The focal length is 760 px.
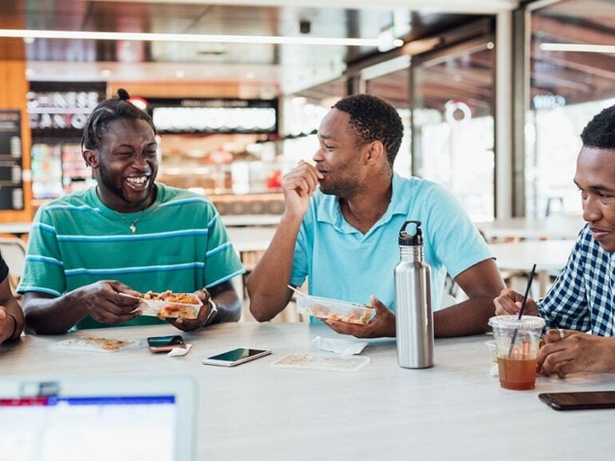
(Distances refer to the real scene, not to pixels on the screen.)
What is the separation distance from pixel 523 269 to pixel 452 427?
252cm

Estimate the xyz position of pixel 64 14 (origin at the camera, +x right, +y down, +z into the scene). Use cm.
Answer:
(-210, -187, 655)

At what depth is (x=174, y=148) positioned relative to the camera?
46.0 ft

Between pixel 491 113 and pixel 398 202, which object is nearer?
pixel 398 202

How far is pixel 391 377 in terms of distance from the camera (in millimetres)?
1518

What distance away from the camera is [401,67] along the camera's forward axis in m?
8.86

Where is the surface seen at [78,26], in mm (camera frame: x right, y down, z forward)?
(-2119, -1896, 7025)

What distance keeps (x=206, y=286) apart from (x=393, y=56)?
6924 millimetres

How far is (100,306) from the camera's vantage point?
1884mm

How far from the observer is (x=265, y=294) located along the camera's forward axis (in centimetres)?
218

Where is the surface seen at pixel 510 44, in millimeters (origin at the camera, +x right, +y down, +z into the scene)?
(1801, -1653, 6839)

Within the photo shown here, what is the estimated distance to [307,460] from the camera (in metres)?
1.08

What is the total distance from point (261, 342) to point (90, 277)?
0.72 m

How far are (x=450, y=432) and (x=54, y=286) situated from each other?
1.43 metres

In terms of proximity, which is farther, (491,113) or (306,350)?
(491,113)

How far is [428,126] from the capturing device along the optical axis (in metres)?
8.84

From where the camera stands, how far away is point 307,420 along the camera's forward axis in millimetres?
1253

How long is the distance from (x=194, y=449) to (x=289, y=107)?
12.7m

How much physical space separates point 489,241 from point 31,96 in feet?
24.8

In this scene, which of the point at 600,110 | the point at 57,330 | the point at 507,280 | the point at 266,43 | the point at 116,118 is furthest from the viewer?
the point at 266,43

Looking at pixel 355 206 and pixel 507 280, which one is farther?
pixel 507 280

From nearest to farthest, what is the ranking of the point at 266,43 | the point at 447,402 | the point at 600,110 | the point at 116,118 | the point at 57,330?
the point at 447,402
the point at 600,110
the point at 57,330
the point at 116,118
the point at 266,43

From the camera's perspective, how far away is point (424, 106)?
8689 millimetres
